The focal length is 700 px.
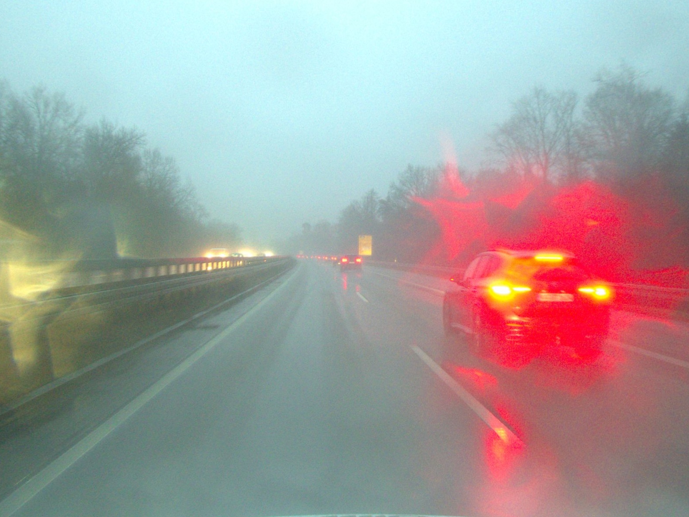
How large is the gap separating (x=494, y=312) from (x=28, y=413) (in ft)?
18.4

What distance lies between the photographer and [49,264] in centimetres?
956

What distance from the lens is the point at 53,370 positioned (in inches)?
321

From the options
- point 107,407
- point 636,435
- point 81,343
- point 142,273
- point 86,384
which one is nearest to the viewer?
point 636,435

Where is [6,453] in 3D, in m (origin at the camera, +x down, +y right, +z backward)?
(1.46, -2.65, -5.51)

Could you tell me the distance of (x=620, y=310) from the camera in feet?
29.2

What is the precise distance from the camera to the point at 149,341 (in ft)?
39.1

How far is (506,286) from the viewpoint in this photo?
29.7 feet

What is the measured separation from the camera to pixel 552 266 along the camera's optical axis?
29.7 ft

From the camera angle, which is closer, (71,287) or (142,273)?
(71,287)

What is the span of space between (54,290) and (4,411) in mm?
4573

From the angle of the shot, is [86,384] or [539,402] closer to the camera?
[539,402]

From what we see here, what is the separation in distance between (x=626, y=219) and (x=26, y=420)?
7171 mm

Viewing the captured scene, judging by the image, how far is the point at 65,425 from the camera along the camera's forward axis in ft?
21.1

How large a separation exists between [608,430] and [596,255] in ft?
10.7

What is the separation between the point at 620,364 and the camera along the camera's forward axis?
892 centimetres

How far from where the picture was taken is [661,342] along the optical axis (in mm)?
8912

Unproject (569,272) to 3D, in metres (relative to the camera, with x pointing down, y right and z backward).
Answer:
(0.17, 2.87, -9.00)

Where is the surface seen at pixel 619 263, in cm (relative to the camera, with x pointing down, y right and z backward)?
(6, 349, -894)

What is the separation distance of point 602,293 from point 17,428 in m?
6.87

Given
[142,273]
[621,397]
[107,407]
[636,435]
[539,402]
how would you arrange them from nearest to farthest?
[636,435] → [107,407] → [539,402] → [621,397] → [142,273]

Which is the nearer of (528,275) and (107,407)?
(107,407)

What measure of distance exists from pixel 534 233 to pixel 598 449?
366 centimetres
